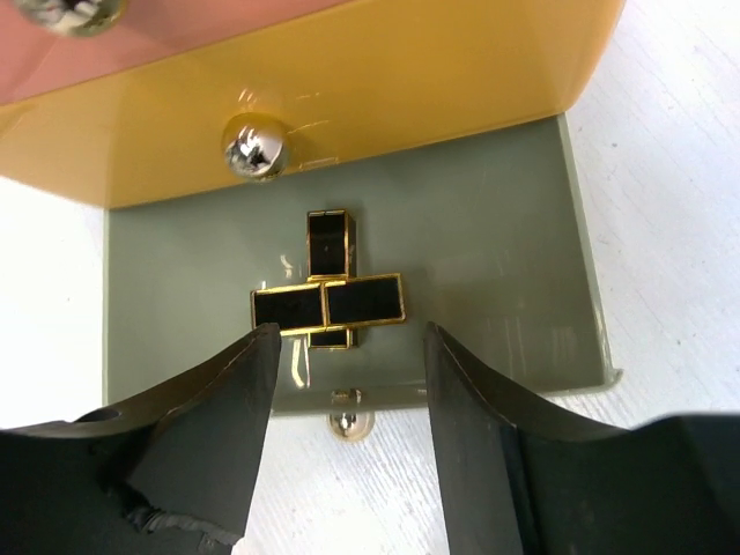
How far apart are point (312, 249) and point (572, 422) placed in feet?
0.606

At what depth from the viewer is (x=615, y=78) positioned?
0.255 m

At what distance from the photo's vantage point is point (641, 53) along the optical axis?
0.829 feet

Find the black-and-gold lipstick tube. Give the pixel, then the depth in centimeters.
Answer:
(364, 298), 21.0 centimeters

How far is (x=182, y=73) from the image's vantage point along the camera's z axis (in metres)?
0.122

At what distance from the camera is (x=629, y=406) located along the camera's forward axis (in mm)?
231

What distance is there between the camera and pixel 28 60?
0.369ft

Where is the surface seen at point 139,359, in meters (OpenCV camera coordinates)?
(-0.112, 0.036, 0.218)

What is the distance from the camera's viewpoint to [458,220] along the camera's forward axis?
0.870ft

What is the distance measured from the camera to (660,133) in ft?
0.802

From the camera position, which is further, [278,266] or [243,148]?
[278,266]

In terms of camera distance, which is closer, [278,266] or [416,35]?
[416,35]

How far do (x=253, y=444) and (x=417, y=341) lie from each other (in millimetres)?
154

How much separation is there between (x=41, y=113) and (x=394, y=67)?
10.6 cm

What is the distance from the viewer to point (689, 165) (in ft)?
0.783

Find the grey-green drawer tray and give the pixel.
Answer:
[486,256]

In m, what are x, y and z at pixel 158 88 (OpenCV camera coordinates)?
(-0.060, -0.056, 0.128)

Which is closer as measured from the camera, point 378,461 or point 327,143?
point 327,143

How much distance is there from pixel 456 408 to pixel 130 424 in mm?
62
